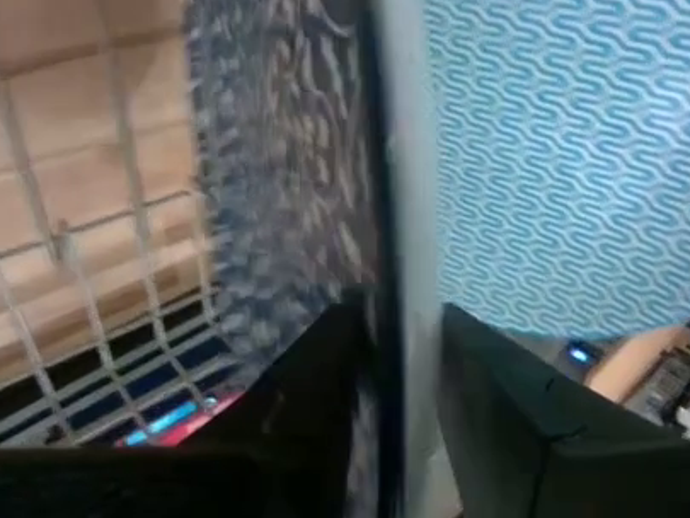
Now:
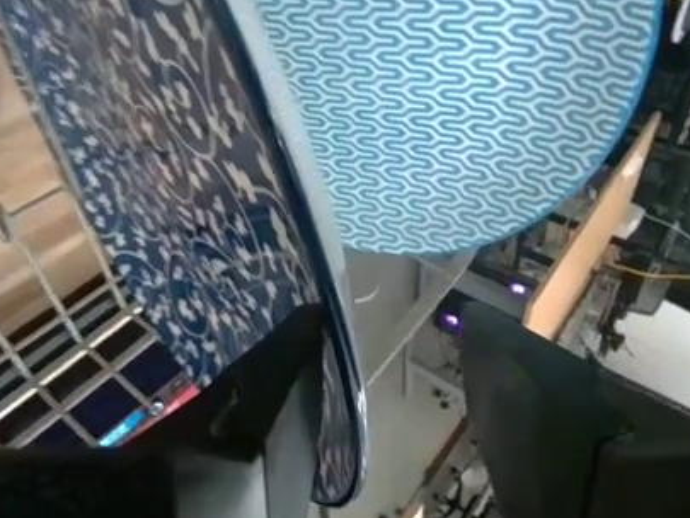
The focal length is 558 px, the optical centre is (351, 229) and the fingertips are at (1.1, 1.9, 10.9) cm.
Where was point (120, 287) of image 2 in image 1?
[213, 300]
